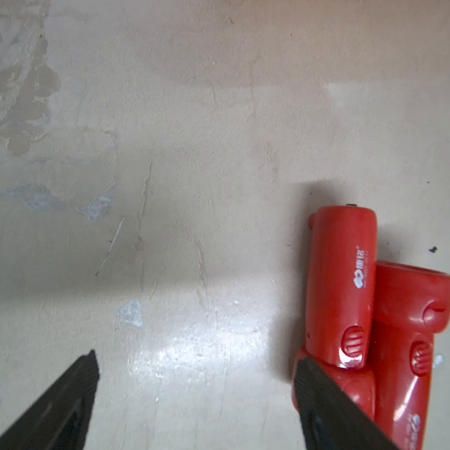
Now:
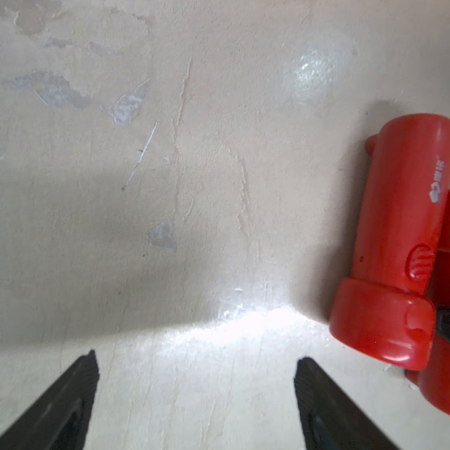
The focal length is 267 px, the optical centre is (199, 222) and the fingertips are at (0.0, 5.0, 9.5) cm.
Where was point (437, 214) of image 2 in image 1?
[364, 297]
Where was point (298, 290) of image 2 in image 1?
[254, 355]
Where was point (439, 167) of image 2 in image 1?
[360, 256]
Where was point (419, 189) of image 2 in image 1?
[344, 276]
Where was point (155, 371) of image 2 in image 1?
[128, 428]
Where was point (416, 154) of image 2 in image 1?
[341, 243]
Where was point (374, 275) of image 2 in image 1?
[318, 352]
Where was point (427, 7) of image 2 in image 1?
[364, 94]
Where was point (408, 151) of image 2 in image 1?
[336, 240]
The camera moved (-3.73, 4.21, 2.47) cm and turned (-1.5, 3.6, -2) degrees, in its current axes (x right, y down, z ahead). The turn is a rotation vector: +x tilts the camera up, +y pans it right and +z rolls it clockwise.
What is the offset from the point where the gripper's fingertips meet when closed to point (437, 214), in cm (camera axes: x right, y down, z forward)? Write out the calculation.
Same point in image 1: (364, 297)
Lens distortion: small
Corrected for the turn = (364, 297) rotated by (1.5, -3.6, 2) degrees = (338, 292)
Parallax in x = 338 - 437 = -99 px
Pixels from centre = 338 - 199 = 139 px
Depth = (focal length · move right - pixels from centre · move ahead) / parallax = (267 · (-3.73) - 139 · 2.47) / (-99) = (-995.91 - 343.33) / (-99) = -1339.24 / (-99) = 13.5 cm
Right of the camera = (x - centre x) · depth / focal length = (437 - 199) · 13.5 / 267 = 12.0 cm
Down from the camera = (y - centre y) · depth / focal length = (214 - 222) · 13.5 / 267 = -0.4 cm
Offset = (right, down, depth) - fingertips = (12.0, -0.4, 13.5) - (0.0, 5.0, 9.5) = (12.0, -5.4, 4.0) cm
Would the fingertips close on that exact spot? no
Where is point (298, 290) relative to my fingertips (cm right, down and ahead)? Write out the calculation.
Same point in image 1: (254, 355)
Lens distortion: small
Corrected for the turn = (254, 355) rotated by (1.5, -3.6, 2) degrees = (232, 347)
Parallax in x = 232 - 298 = -66 px
Pixels from centre = 232 - 199 = 33 px
Depth = (focal length · move right - pixels from centre · move ahead) / parallax = (267 · (-3.73) - 33 · 2.47) / (-66) = (-995.91 - 81.51) / (-66) = -1077.42 / (-66) = 16.3 cm
Right of the camera ≈ 6.1 cm
Down from the camera ≈ 3.9 cm
Offset = (right, down, depth) - fingertips = (6.1, 3.9, 16.3) - (0.0, 5.0, 9.5) = (6.1, -1.1, 6.8) cm
Would the fingertips close on that exact spot? no
